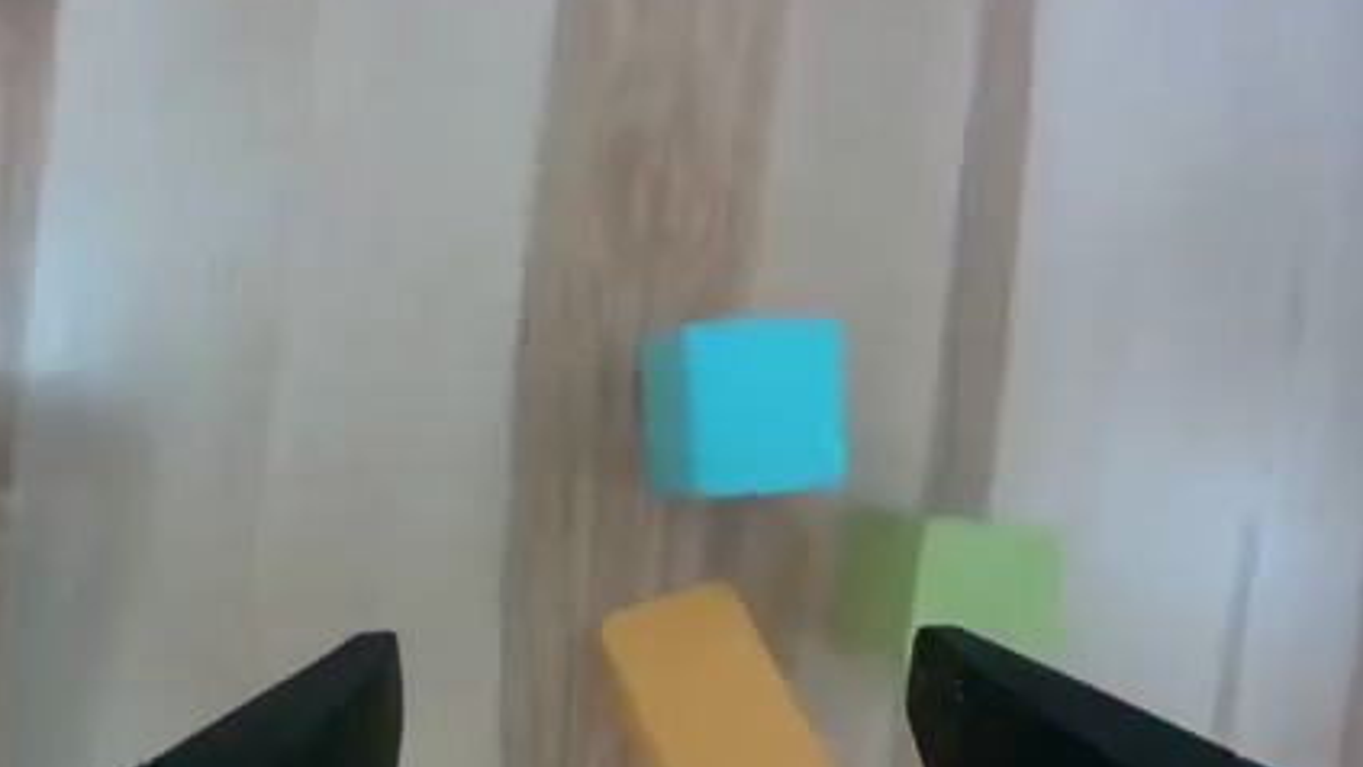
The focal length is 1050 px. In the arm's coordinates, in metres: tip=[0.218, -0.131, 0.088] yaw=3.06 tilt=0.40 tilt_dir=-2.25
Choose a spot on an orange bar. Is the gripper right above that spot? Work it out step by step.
Orange bar: at (729, 736)
Going straight down, the gripper lands at: (500, 585)
Offset right in the picture ≈ 0.037 m
Offset up in the picture ≈ -0.026 m
Picture right, in the arm's axes = (cos(yaw), sin(yaw)) = (cos(3.06), sin(3.06)) = (-0.997, 0.082)
Picture up, in the arm's axes = (-sin(yaw), cos(yaw)) = (-0.082, -0.997)
Move = offset right * picture right + offset up * picture up = 0.037 * (-0.997, 0.082) + (-0.026) * (-0.082, -0.997) = (-0.035, 0.029) m
Goal = tip + move = (0.218, -0.131) + (-0.035, 0.029) = (0.183, -0.102) m
Length of the move = sqrt((-0.035)^2 + 0.029^2) = 0.045 m
Lined up (within 0.02 m)? 0.045 >= 0.02, so no
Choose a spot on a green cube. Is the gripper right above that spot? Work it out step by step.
Green cube: at (948, 581)
Going straight down, the gripper lands at: (500, 585)
Offset right in the picture ≈ 0.078 m
Offset up in the picture ≈ 0.001 m
Picture right, in the arm's axes = (cos(yaw), sin(yaw)) = (cos(3.06), sin(3.06)) = (-0.997, 0.082)
Picture up, in the arm's axes = (-sin(yaw), cos(yaw)) = (-0.082, -0.997)
Move = offset right * picture right + offset up * picture up = 0.078 * (-0.997, 0.082) + 0.001 * (-0.082, -0.997) = (-0.078, 0.005) m
Goal = tip + move = (0.218, -0.131) + (-0.078, 0.005) = (0.140, -0.126) m
Length of the move = sqrt((-0.078)^2 + 0.005^2) = 0.078 m
Lined up (within 0.02 m)? 0.078 >= 0.02, so no
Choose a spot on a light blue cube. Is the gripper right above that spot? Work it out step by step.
Light blue cube: at (745, 407)
Going straight down, the gripper lands at: (500, 585)
Offset right in the picture ≈ 0.037 m
Offset up in the picture ≈ 0.033 m
Picture right, in the arm's axes = (cos(yaw), sin(yaw)) = (cos(3.06), sin(3.06)) = (-0.997, 0.082)
Picture up, in the arm's axes = (-sin(yaw), cos(yaw)) = (-0.082, -0.997)
Move = offset right * picture right + offset up * picture up = 0.037 * (-0.997, 0.082) + 0.033 * (-0.082, -0.997) = (-0.040, -0.030) m
Goal = tip + move = (0.218, -0.131) + (-0.040, -0.030) = (0.178, -0.161) m
Length of the move = sqrt((-0.040)^2 + (-0.030)^2) = 0.050 m
Lined up (within 0.02 m)? 0.050 >= 0.02, so no
